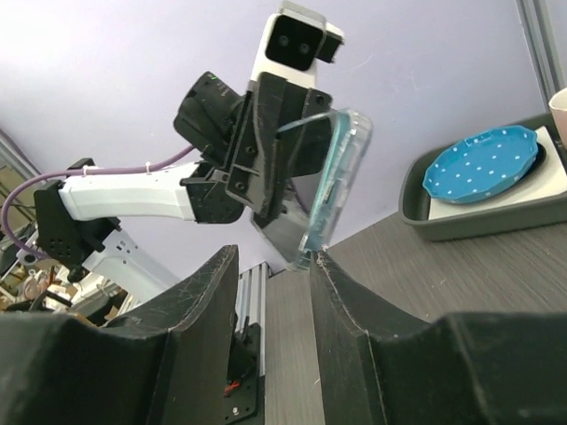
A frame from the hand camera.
For pixel (83, 308) and pixel (253, 355), how much farther from the camera is the first?
a. 803 millimetres b. 2421 millimetres c. 462 millimetres d. 1394 millimetres
a
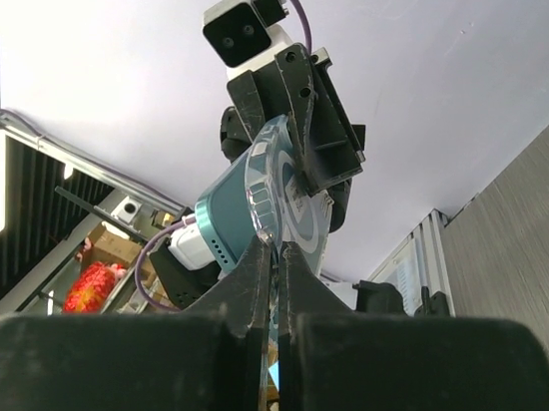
For pixel (368, 134) and pixel (309, 200), how much farther from the camera is the first?
a. 483 millimetres b. 103 millimetres c. 223 millimetres d. 1046 millimetres
a
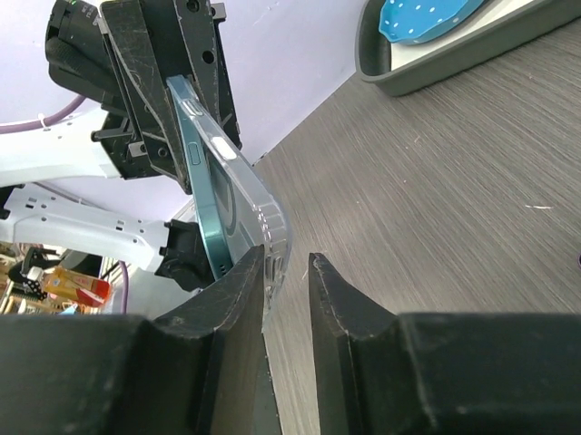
For pixel (258, 169) and pixel (381, 115), how much farther from the camera is the first?
a. 86 millimetres b. 43 millimetres c. 174 millimetres d. 21 millimetres
c
